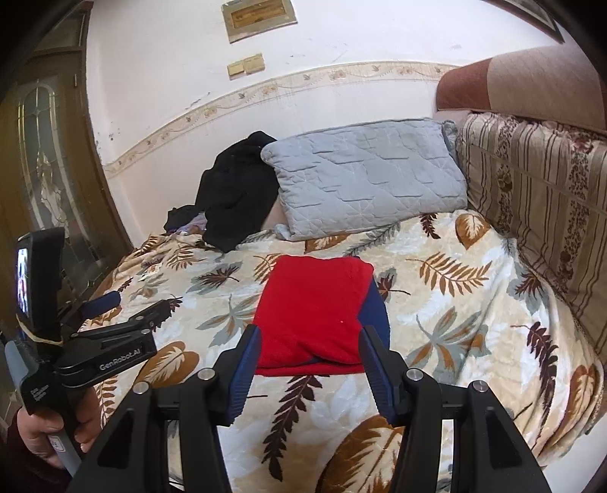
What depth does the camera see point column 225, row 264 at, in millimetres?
Roughly 625 millimetres.

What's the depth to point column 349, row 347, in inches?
Roughly 10.7 inches.

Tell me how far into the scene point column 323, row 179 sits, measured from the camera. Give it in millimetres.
Roughly 613 millimetres.

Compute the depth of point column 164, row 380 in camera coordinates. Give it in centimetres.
Roughly 31.5 centimetres.

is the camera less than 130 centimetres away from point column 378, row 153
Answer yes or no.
Yes.

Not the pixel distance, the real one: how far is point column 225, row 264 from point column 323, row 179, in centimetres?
Roughly 36.0 centimetres.

